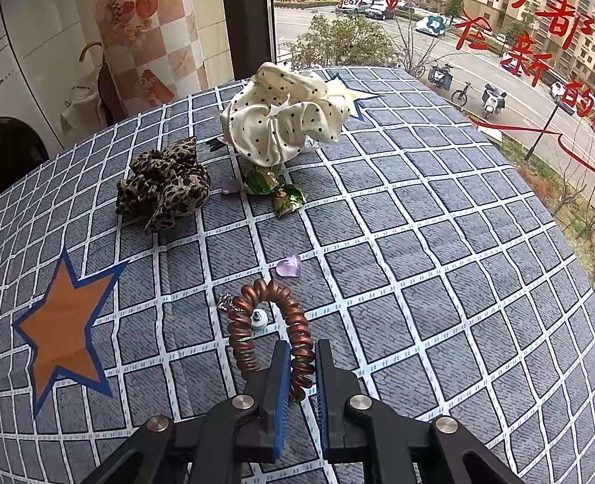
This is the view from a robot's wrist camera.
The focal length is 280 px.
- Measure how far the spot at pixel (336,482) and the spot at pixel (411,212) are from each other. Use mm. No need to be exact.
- 202 millimeters
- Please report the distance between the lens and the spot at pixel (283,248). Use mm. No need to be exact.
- 197 millimeters, roughly.
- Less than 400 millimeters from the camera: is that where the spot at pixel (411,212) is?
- yes
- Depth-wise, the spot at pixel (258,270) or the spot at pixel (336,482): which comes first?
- Pretty sure it's the spot at pixel (336,482).
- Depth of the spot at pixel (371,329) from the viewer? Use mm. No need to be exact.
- The spot at pixel (371,329) sits about 161 millimeters away.
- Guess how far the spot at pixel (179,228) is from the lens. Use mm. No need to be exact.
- About 208 millimeters from the camera.
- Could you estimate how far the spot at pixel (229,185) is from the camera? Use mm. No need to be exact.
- 224 millimeters, roughly.
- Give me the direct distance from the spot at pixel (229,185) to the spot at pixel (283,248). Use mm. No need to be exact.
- Just about 75 millimeters.
